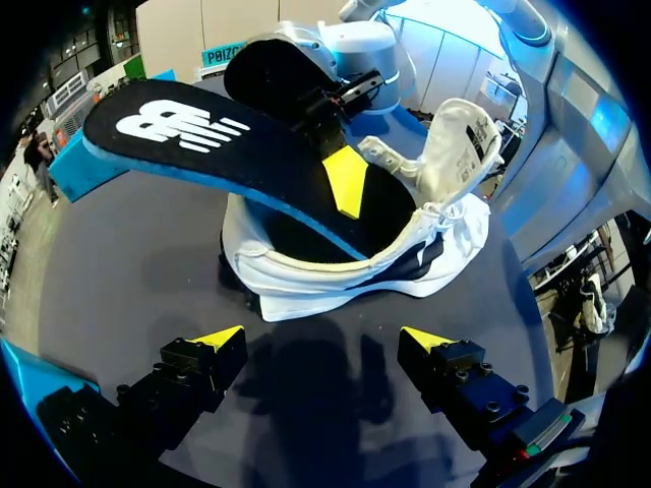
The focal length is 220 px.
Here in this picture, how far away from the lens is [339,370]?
0.169 m

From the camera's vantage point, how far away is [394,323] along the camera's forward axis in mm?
193

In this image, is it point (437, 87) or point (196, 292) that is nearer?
point (196, 292)

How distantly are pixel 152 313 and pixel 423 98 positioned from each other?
276.4cm

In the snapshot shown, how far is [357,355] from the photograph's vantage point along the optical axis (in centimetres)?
17.7

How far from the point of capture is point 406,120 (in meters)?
0.416

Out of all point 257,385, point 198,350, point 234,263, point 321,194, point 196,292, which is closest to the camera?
point 198,350

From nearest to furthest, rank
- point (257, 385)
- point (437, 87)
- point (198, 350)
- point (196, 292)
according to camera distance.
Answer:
point (198, 350) → point (257, 385) → point (196, 292) → point (437, 87)

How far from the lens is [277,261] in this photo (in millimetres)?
124

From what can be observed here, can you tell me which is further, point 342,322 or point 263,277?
point 342,322

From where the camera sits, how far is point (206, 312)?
0.606 feet

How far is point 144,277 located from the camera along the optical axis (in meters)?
0.193

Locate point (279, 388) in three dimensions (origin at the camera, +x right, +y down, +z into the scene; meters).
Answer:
(-0.039, 0.122, 0.157)

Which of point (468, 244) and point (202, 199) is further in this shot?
point (202, 199)

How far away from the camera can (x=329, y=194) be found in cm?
11.5

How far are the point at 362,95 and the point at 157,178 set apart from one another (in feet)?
1.154

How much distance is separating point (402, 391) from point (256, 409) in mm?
133

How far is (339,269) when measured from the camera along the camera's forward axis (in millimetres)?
121

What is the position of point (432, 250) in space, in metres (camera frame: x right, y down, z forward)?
(0.088, 0.001, 0.159)

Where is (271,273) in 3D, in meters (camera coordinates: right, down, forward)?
(-0.032, 0.015, 0.129)

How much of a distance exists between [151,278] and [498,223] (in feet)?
1.701

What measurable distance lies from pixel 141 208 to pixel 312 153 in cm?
30.3

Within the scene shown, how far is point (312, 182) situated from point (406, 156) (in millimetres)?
301
